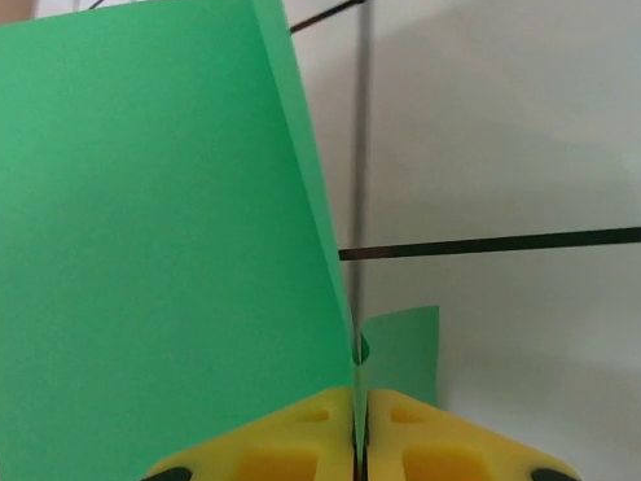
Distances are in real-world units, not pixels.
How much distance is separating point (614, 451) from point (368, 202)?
0.335 ft

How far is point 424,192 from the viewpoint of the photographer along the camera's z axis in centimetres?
16.2

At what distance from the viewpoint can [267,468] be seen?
73mm

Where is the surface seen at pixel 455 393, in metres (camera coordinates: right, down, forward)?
(0.038, 0.044, 0.145)

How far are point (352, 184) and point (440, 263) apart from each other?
47 millimetres

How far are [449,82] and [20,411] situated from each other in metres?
0.164

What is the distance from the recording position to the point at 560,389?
0.125 m

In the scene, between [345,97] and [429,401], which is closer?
[429,401]

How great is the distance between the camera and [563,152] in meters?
0.132

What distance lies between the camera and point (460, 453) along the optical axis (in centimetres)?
6.9

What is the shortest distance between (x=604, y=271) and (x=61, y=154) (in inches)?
6.25

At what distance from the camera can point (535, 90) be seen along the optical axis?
0.140 meters

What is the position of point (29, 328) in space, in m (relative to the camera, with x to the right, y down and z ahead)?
(-0.085, 0.026, 0.156)

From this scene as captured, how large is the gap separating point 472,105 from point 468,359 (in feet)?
0.250

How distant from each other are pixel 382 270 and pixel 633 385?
79mm

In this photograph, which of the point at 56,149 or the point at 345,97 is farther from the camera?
the point at 345,97

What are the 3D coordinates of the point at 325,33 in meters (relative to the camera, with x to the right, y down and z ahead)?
(0.002, -0.084, 0.205)

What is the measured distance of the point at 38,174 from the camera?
0.526 ft

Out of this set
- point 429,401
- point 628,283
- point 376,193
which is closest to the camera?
point 628,283

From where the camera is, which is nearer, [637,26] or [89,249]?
[637,26]

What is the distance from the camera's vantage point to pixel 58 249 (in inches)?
6.22

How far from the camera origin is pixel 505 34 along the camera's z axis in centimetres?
14.9

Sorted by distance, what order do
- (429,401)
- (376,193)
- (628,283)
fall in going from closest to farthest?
(628,283) → (429,401) → (376,193)
